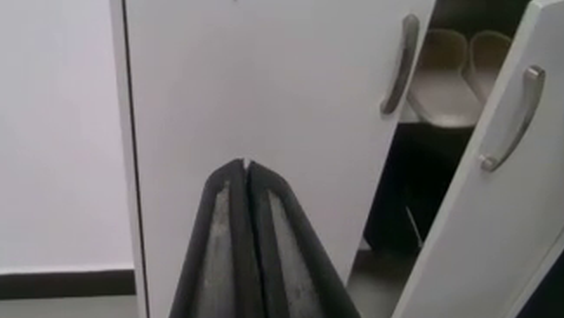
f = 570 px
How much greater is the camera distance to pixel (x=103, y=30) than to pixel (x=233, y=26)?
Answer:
9.8 inches
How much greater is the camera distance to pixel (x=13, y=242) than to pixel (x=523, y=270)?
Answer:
7.6 inches
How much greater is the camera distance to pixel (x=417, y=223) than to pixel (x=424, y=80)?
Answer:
5.4 inches
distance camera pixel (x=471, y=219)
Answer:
20.4 inches
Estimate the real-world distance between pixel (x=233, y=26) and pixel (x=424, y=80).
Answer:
10.7 inches
